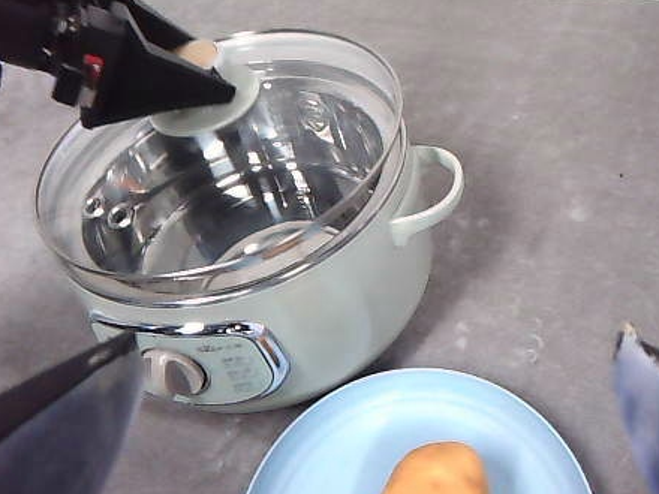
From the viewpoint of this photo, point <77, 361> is 13 centimetres away.
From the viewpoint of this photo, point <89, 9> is 37 centimetres away.
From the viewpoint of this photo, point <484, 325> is 48 centimetres away.
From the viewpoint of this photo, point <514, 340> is 46 centimetres away.
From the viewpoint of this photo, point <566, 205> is 54 centimetres away.
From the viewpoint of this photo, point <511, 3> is 76 centimetres away.
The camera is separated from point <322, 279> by 38 centimetres.
